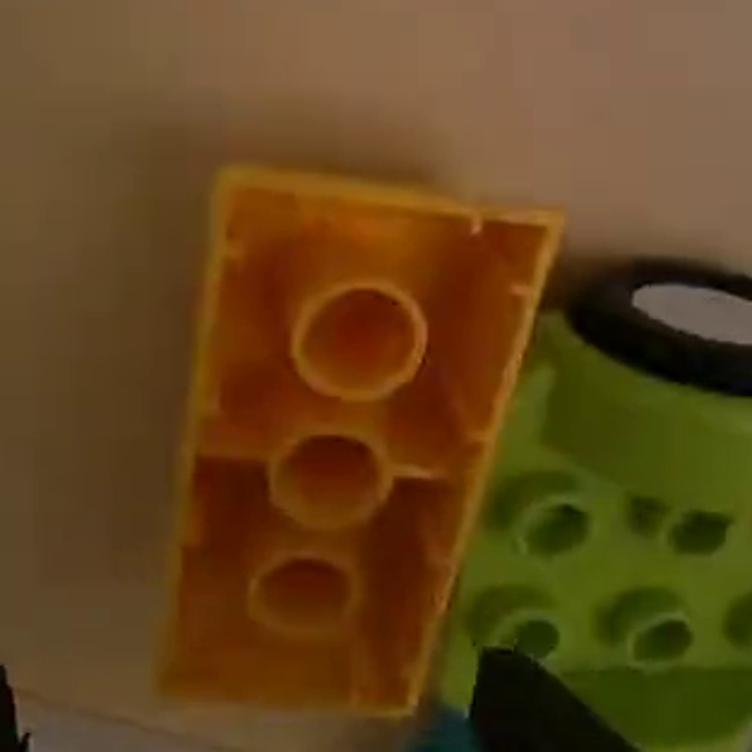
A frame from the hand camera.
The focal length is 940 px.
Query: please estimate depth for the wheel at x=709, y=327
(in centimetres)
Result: 9.7 centimetres
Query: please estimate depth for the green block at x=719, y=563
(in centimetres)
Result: 10.5 centimetres
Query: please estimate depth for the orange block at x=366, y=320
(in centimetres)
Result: 9.5 centimetres
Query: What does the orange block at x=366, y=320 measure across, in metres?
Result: 0.030 metres
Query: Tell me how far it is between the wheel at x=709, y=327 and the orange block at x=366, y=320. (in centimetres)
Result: 3.6 centimetres
